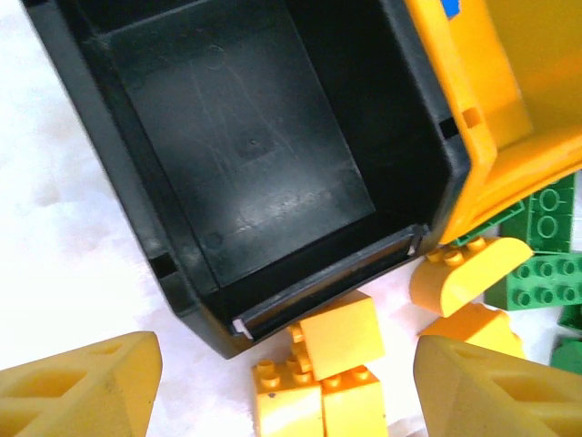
What's the left-right separation from the fingertips to the yellow brick at (338, 339) (millimetres)? No need to be exact.
=> Right 25 millimeters.
Teleop question: on the wrist feed, do I drive up or down to aim at the black bin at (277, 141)?
=> Up.
Relative to my gripper, is the green brick at (548, 279) on the left or the right?
=> Right.
Is the black bin left or right of the gripper, and by how much (millimetres)? No need to be exact.
=> Left 6 millimeters.
Measured only along the gripper's pointing direction, how far away from the fingertips is the green brick at (548, 279) (millimetres)? No need to be exact.
=> 108 millimeters.
